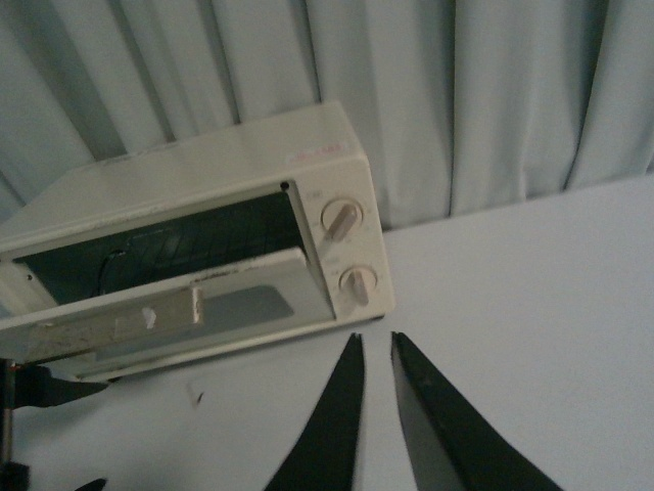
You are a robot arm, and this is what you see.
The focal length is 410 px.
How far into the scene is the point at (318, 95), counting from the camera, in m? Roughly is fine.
0.47
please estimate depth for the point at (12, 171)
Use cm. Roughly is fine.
48
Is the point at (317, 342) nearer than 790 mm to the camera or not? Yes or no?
yes
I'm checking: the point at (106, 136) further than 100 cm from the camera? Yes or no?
no
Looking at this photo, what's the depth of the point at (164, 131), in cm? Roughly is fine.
48
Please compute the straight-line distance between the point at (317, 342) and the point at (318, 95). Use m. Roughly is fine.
0.28
